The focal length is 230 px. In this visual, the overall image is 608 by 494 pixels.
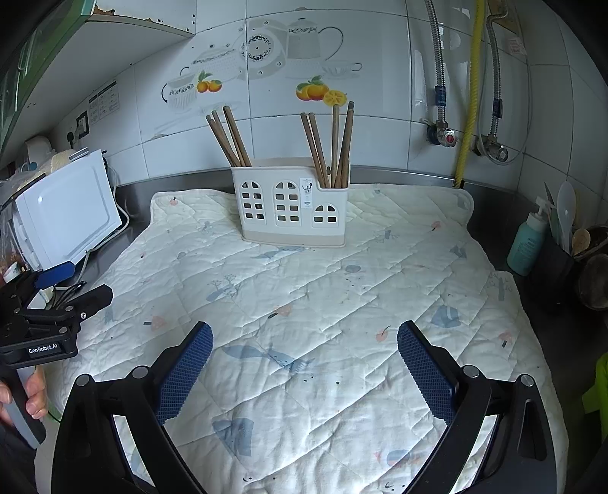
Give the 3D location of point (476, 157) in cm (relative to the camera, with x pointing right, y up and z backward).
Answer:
(38.5, 22.4, -37.8)

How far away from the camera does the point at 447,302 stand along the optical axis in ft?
0.910

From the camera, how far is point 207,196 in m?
0.499

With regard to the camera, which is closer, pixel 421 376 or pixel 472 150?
pixel 421 376

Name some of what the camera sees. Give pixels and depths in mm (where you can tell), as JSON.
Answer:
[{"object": "white utensil holder", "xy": [295, 205], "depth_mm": 371}, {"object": "teal bottle", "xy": [528, 243]}, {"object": "quilted mat", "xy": [323, 304], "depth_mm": 295}, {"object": "white appliance", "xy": [68, 213]}]

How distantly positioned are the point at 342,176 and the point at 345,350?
241 mm

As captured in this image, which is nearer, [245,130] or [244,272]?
[244,272]

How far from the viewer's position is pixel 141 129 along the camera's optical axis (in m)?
0.442

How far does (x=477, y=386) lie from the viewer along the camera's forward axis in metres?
0.052

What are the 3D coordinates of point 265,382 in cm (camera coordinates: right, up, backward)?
(-3.9, -12.4, -21.0)

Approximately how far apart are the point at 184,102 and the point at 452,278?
654mm

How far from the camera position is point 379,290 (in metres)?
0.310

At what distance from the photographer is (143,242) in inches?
17.84

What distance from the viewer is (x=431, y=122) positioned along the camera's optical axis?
14.35 inches

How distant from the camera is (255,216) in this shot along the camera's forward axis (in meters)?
0.401

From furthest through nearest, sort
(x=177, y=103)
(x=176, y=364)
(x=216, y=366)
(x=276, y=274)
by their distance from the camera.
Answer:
(x=177, y=103)
(x=276, y=274)
(x=216, y=366)
(x=176, y=364)

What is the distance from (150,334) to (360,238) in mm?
383

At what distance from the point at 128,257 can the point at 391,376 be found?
1.712 ft
